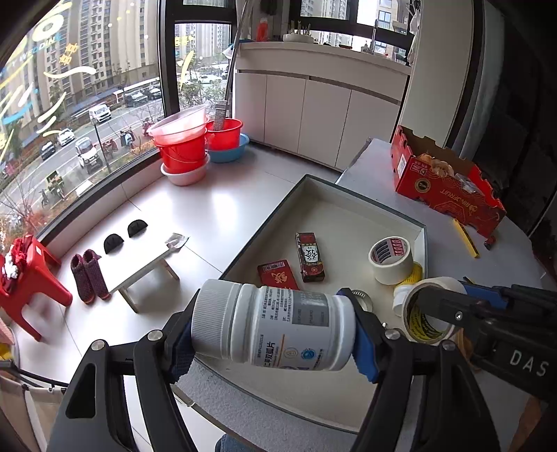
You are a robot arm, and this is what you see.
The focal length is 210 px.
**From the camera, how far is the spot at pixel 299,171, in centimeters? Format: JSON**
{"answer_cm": 138.9}

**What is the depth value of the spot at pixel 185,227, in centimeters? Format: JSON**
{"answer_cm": 101.3}

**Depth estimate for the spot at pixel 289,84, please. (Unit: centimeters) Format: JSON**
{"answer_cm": 109.4}

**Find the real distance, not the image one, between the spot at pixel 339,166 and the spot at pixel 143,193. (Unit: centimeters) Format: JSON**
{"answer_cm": 130.2}

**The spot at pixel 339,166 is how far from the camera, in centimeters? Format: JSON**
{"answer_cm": 131.3}

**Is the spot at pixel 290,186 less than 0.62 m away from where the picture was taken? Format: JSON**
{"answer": false}

